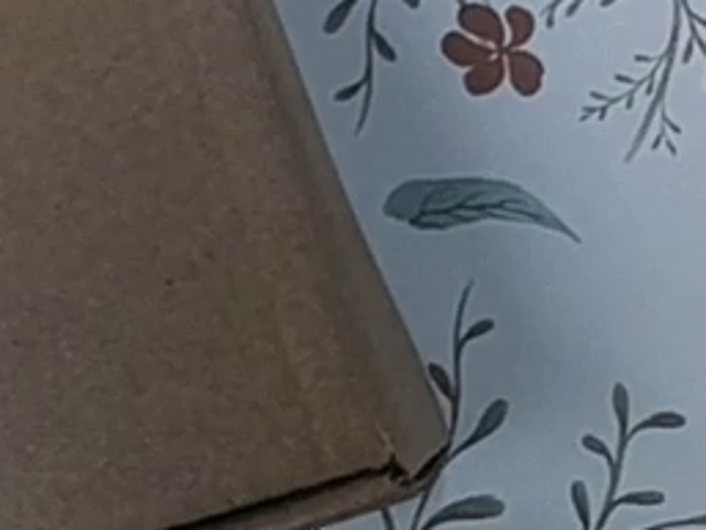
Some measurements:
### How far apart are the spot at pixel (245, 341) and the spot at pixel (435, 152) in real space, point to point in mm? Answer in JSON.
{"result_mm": 65}

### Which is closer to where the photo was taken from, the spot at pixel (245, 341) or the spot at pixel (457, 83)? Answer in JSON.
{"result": "spot at pixel (245, 341)"}

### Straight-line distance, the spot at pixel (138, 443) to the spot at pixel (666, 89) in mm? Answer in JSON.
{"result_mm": 105}

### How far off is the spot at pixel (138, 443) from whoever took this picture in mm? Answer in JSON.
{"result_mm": 105}

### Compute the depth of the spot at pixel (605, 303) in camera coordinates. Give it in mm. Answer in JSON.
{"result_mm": 150}

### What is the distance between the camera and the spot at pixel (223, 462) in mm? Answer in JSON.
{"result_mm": 103}

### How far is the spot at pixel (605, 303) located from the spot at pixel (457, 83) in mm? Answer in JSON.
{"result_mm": 45}

